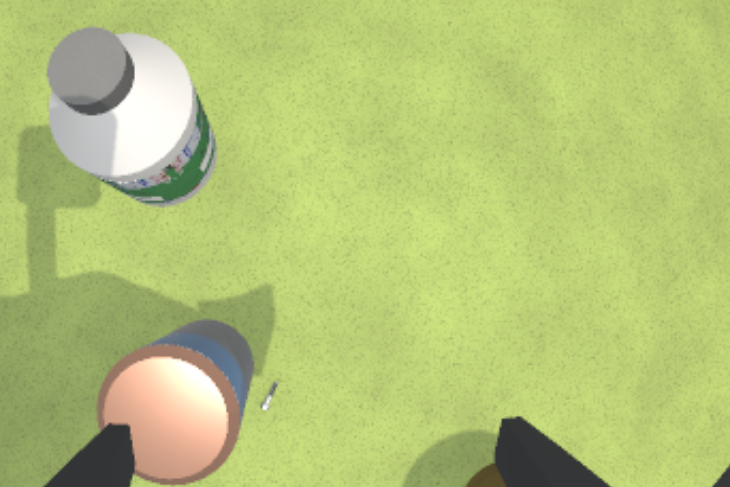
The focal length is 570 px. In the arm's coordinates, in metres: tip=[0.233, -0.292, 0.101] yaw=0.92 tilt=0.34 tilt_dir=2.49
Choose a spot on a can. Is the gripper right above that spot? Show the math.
Can: at (180, 400)
Spot straight below the gripper: (293, 347)
Gap right in the image ≈ -0.044 m
Gap up in the image ≈ -0.002 m
Image right, in the arm's axes = (cos(yaw), sin(yaw)) = (cos(0.92), sin(0.92)) = (0.606, 0.796)
Image up, in the arm's axes = (-sin(yaw), cos(yaw)) = (-0.796, 0.606)
Move = gap right × image right + gap up × image up = -0.044 × (0.606, 0.796) + (-0.002) × (-0.796, 0.606) = (-0.025, -0.036) m
Goal = tip + move = (0.233, -0.292) + (-0.025, -0.036) = (0.208, -0.328) m
Length of the move = √((-0.025)² + (-0.036)²) = 0.044 m
Lined up (within 0.02 m)? 0.044 ≥ 0.02, so no
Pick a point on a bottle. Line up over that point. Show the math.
Bottle: at (131, 116)
Spot straight below the gripper: (293, 347)
Gap right in the image ≈ -0.065 m
Gap up in the image ≈ 0.102 m
Image right, in the arm's axes = (cos(yaw), sin(yaw)) = (cos(0.92), sin(0.92)) = (0.606, 0.796)
Image up, in the arm's axes = (-sin(yaw), cos(yaw)) = (-0.796, 0.606)
Move = gap right × image right + gap up × image up = -0.065 × (0.606, 0.796) + 0.102 × (-0.796, 0.606) = (-0.121, 0.010) m
Goal = tip + move = (0.233, -0.292) + (-0.121, 0.010) = (0.112, -0.282) m
Length of the move = √((-0.121)² + 0.010²) = 0.121 m
Lined up before moving (within 0.02 m)? 0.121 ≥ 0.02, so no
